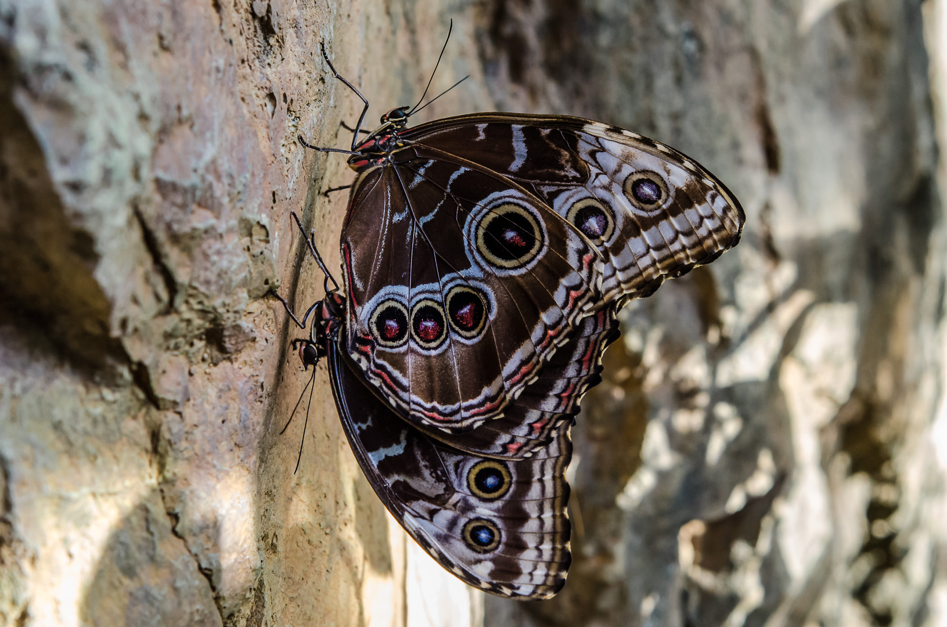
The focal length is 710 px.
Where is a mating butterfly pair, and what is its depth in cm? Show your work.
Position in the image: (496, 317)
Edge pixels: (424, 548), (557, 116)
Apparent size = sqrt((557 - 424)**2 + (548 - 116)**2) = 452 px
Actual size ~ 8.1 cm
Depth = focal length * actual size / apparent size = 710 * 8.1 / 452 = 12.7 cm
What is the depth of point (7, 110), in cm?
7.3
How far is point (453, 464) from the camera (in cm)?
12.7
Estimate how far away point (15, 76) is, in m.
0.07
